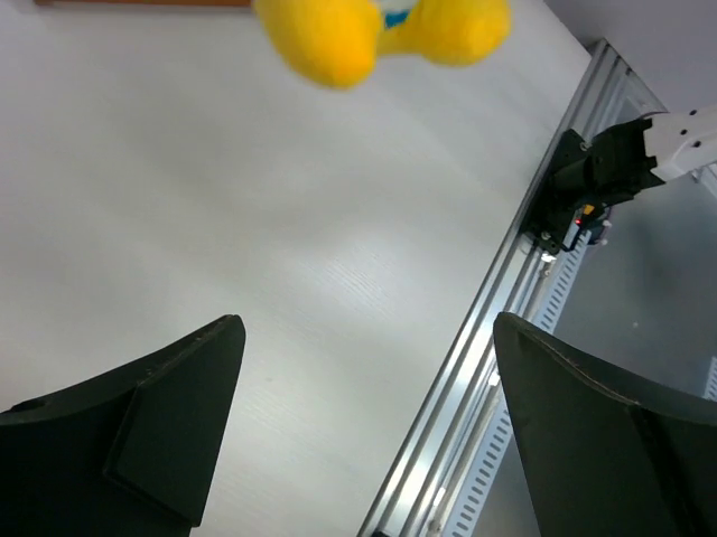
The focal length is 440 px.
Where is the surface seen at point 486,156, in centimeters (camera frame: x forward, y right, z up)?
(58.8, 16.5, 15.3)

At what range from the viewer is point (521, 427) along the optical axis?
0.402 feet

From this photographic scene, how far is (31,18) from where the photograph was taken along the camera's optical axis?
0.379m

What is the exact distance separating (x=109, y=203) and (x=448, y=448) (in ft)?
1.430

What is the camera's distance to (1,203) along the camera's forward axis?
1.159 ft

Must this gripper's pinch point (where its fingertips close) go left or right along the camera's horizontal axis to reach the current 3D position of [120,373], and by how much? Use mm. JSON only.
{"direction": "left", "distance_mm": 54}

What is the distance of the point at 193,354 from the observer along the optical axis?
0.109 m

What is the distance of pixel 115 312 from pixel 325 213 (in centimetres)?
22.3

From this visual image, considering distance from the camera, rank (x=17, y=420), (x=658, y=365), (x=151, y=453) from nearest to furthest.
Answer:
(x=17, y=420) → (x=151, y=453) → (x=658, y=365)

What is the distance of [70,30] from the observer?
39.0cm

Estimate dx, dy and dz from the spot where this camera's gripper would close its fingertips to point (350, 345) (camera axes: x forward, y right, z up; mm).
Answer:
(320, -16, -62)

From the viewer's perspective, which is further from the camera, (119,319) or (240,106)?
(240,106)

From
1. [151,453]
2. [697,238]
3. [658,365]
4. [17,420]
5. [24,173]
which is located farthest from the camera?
[697,238]

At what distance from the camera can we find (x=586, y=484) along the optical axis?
86mm

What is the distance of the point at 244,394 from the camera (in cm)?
41.6

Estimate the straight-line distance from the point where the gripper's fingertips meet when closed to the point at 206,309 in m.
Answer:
0.302

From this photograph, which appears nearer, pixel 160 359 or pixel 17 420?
pixel 17 420

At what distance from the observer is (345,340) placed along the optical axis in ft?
1.533

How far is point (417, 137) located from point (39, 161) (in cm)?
39.0

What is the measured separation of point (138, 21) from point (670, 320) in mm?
840

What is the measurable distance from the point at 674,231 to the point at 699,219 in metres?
0.083

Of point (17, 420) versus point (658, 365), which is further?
point (658, 365)

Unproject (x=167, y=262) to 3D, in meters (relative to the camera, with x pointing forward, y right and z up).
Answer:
(0.402, -0.181, 0.006)

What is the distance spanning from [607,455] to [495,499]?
51.5cm

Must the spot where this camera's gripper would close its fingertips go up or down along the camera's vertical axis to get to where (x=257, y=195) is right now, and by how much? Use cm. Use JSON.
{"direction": "up", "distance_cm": 9.5}

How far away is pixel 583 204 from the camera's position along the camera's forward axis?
0.592 meters

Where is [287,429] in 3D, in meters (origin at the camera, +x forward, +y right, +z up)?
(0.429, -0.076, -0.157)
